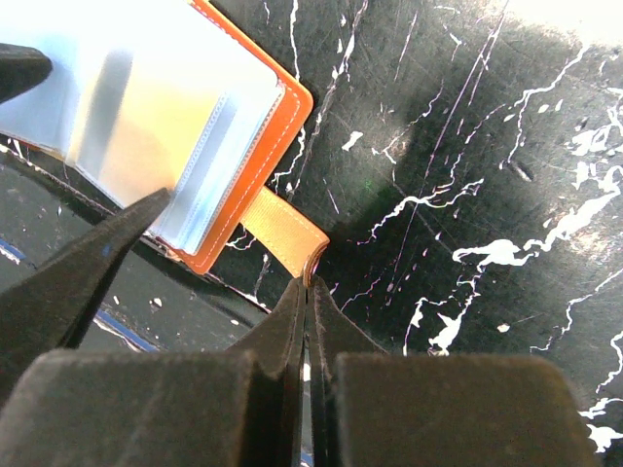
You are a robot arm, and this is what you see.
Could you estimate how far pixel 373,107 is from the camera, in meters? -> 0.126
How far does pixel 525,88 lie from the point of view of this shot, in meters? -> 0.107
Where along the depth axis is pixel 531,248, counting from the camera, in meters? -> 0.123
